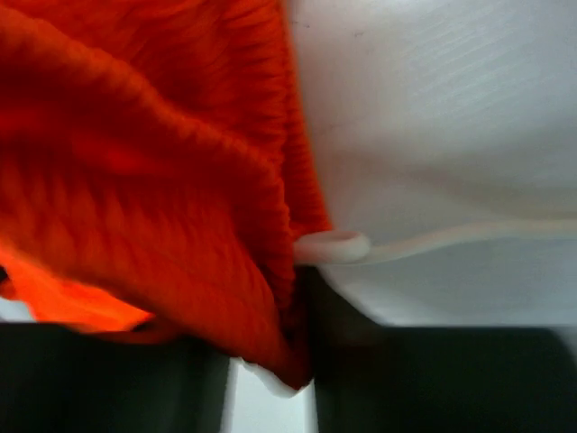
Q: Quick one: depth of the spot at (x=417, y=276)?
A: 13.0 centimeters
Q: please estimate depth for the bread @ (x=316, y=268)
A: no bread in this image
